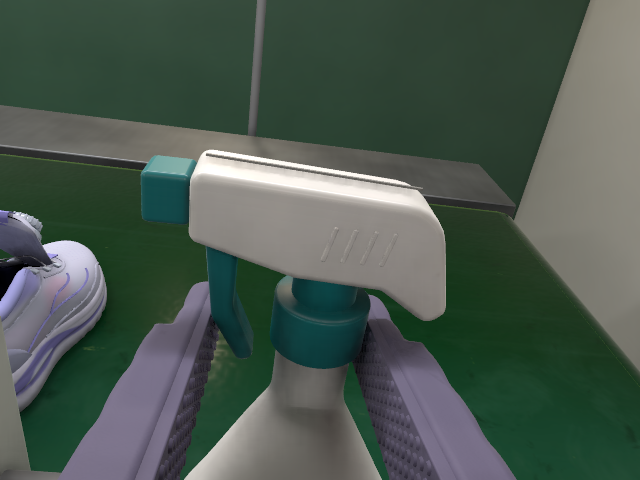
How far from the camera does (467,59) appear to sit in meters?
2.188

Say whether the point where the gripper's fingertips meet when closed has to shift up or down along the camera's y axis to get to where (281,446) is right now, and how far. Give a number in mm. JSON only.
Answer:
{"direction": "down", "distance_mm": 43}

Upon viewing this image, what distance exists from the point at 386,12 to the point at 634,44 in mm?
929

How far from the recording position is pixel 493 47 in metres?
2.168

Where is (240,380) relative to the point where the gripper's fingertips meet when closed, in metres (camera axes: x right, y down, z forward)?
(-0.057, 0.094, 0.243)

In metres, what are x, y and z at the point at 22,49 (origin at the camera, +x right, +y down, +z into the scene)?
(-1.258, -0.805, 2.128)

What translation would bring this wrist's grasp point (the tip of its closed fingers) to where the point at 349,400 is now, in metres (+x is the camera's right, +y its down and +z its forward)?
(0.040, 0.111, 0.239)

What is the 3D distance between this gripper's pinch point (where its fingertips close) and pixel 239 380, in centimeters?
26.7

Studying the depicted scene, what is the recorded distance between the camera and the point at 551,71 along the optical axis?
2220 millimetres

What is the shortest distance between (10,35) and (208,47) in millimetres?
819

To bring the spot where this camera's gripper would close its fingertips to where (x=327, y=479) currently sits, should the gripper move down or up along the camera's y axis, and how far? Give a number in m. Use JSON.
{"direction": "down", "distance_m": 0.058}

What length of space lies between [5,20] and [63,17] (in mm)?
239

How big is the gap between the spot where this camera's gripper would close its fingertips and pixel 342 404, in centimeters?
4.1

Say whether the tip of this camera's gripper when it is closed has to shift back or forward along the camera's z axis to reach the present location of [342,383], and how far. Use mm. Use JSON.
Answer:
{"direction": "back", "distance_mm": 24}

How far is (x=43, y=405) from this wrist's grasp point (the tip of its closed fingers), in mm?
296

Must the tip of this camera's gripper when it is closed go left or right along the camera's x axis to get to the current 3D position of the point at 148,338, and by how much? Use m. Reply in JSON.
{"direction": "left", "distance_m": 0.035}

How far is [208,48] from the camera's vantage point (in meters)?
2.143

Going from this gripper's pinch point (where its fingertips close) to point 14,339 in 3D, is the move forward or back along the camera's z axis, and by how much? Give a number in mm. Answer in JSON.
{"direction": "forward", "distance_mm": 169}

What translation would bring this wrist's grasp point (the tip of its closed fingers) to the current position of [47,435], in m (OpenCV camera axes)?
(-0.188, 0.114, 0.167)

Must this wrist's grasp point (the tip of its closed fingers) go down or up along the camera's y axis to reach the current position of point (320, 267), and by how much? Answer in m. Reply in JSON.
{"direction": "up", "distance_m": 0.023}
